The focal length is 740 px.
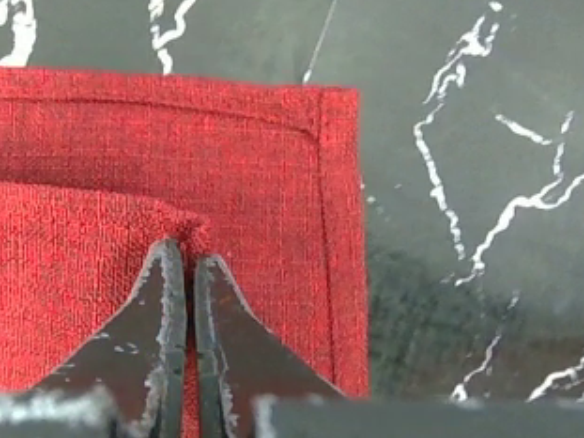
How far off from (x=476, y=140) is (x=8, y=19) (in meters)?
0.127

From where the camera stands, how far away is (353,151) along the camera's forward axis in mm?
194

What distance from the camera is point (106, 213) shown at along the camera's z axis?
17.1cm

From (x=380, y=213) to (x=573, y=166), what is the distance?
5.5 centimetres

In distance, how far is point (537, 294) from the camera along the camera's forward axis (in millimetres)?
203

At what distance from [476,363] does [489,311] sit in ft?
0.046

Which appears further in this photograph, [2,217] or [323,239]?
[323,239]

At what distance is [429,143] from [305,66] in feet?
0.127

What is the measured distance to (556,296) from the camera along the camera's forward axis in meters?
0.204

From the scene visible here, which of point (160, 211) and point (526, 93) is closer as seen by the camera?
point (160, 211)

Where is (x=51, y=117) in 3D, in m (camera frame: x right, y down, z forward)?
(-0.061, -0.026, 0.179)

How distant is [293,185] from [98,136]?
0.168 feet

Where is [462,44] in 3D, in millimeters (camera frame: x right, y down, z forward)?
(46, -48, 203)

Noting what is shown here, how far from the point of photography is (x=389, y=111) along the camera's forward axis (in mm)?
198

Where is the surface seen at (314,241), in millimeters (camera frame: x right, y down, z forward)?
(5, 5, 189)

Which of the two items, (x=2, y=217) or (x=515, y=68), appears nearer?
(x=2, y=217)

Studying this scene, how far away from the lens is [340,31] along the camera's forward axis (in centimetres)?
19.7

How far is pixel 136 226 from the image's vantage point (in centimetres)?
17.2

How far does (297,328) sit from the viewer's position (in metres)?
0.187

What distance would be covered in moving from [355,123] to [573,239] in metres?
0.066

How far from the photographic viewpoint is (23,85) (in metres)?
0.178
